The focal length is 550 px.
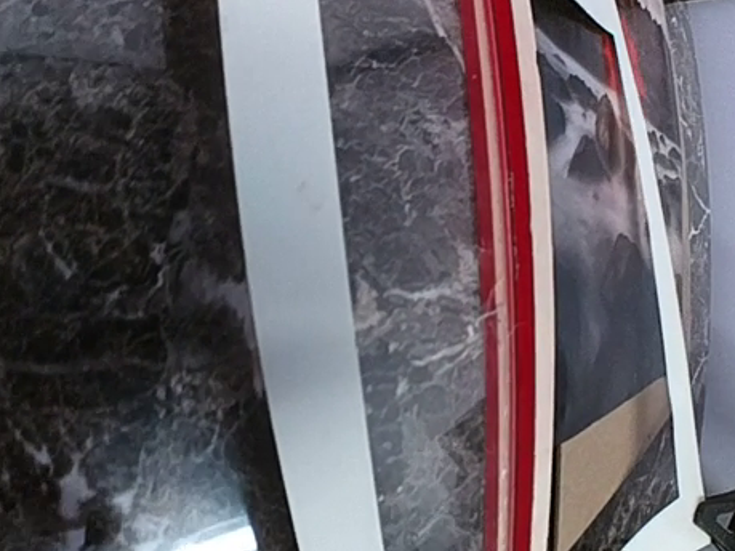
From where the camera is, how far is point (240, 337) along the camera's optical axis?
0.412 feet

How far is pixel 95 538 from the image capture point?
3.84 inches

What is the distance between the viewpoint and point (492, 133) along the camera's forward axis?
0.191 meters

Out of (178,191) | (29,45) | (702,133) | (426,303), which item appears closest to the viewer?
(29,45)

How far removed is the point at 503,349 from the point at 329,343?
7.9cm

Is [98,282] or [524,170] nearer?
[98,282]

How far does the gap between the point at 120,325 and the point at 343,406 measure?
6.8 centimetres

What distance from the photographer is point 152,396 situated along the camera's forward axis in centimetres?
10.9

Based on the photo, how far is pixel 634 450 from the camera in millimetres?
342

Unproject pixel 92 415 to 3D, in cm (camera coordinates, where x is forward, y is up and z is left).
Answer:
(9.9, -2.8, 5.6)

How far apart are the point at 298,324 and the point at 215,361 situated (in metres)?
0.025

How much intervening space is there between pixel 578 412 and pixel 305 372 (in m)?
0.176

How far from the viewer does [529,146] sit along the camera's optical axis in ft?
0.611

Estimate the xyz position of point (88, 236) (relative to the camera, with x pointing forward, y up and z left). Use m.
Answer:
(0.099, 0.008, 0.055)

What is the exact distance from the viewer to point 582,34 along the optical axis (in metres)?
0.262

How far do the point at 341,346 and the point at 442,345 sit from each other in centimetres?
4.6

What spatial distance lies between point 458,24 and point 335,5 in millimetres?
62

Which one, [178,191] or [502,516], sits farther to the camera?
[502,516]

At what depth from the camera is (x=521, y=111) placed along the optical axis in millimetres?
185

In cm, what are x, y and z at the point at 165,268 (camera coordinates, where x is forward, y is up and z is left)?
(11.2, 0.2, 4.3)

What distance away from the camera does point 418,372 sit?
0.172 meters

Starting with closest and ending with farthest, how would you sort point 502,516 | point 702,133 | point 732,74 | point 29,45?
point 29,45 < point 502,516 < point 702,133 < point 732,74

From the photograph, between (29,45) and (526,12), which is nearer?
(29,45)
